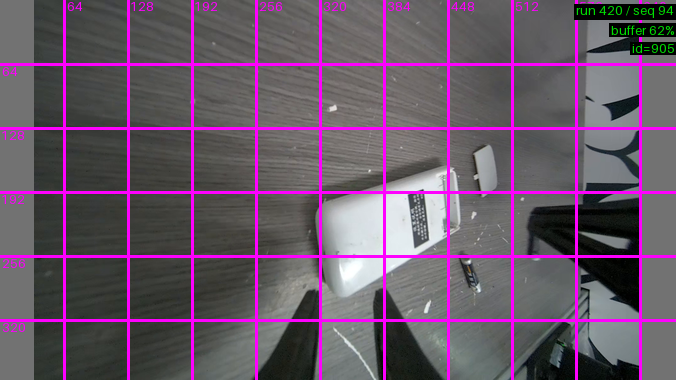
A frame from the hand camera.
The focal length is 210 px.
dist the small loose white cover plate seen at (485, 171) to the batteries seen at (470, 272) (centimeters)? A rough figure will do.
about 10 cm

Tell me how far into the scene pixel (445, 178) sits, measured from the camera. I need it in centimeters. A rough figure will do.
about 17 cm

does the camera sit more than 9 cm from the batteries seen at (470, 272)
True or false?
true

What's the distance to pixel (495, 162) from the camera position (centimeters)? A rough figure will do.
about 26 cm

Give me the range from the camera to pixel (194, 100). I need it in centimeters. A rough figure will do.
about 10 cm

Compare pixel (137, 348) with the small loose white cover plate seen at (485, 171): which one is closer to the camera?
pixel (137, 348)

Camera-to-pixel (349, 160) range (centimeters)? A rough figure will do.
about 14 cm

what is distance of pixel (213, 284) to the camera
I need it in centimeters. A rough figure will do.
about 10 cm

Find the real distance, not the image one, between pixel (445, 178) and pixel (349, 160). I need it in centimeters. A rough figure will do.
about 9 cm

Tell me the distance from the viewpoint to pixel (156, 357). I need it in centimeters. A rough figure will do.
about 9 cm

